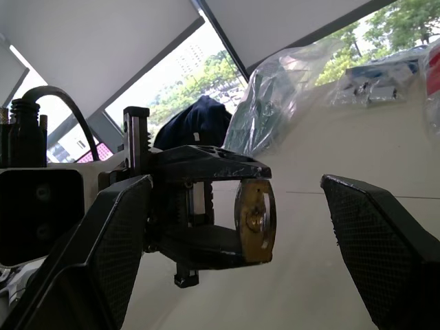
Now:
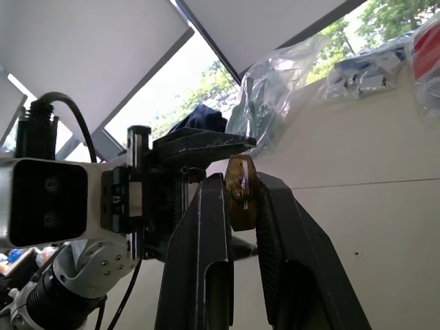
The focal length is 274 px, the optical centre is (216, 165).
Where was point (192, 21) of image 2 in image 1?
[203, 10]
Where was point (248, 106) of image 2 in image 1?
[255, 103]
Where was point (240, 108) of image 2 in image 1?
[246, 105]
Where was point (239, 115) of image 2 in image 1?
[244, 111]
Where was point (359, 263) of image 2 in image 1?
hidden
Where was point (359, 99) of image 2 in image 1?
[368, 108]
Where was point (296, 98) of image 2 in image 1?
[303, 100]
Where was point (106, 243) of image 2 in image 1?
hidden
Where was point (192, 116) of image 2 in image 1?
[194, 107]
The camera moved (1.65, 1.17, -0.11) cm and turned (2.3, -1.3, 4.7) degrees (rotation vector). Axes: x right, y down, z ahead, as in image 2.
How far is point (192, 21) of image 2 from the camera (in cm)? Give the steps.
Match in image 1: (203, 10)
Lens distortion: small
With the camera's turn undone = (203, 10) rotated by (-2.3, 1.3, -4.7) degrees = (198, 26)
Shift in x = 198 - 192 = 6 px, too small to triangulate
Depth ≈ 83.6 cm
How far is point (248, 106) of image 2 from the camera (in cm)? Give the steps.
Match in image 1: (255, 103)
Lens distortion: small
With the camera's turn undone = (255, 103) rotated by (-2.3, 1.3, -4.7) degrees = (256, 111)
Shift in x = 256 - 248 = 8 px, too small to triangulate
Depth ≈ 58.1 cm
